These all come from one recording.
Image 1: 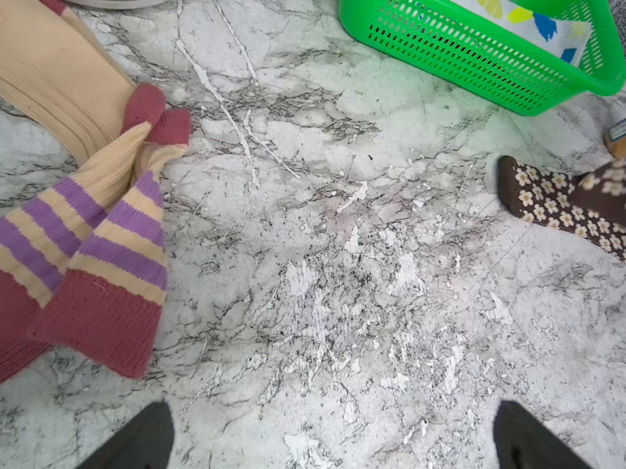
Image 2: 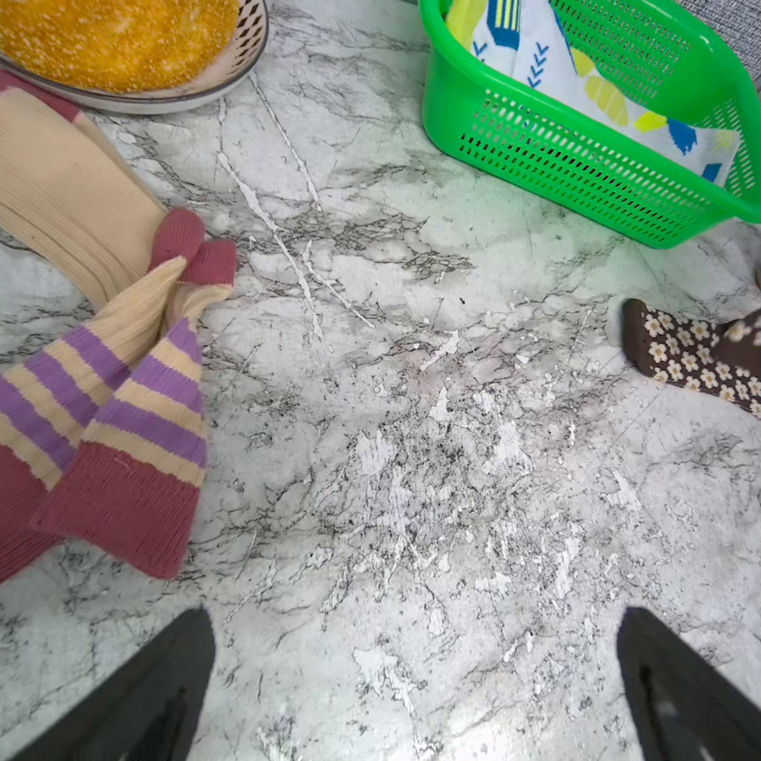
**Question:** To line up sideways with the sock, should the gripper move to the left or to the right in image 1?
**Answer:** right

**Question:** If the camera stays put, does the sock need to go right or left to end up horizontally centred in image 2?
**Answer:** left

